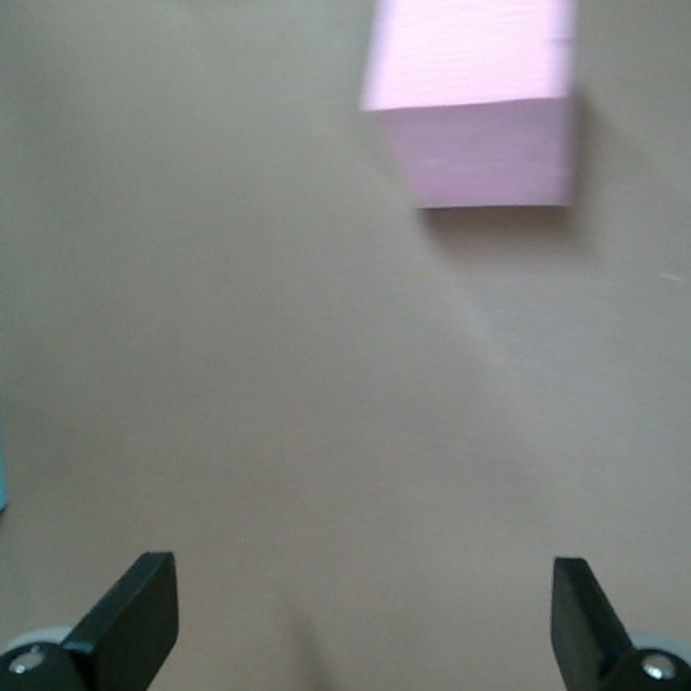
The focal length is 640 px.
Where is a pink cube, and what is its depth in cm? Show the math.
Pixel: (468, 80)
Edge pixels: (368, 72), (573, 76)
Span in pixels = √((573 - 368)² + (76 - 72)²) = 205 px
Physical span ≈ 6.8 cm
Depth = focal length · physical span / span in pixels = 640 · 6.8 / 205 = 21.2 cm
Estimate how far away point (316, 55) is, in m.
0.30
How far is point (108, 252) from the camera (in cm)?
30.3
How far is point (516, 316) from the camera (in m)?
0.24
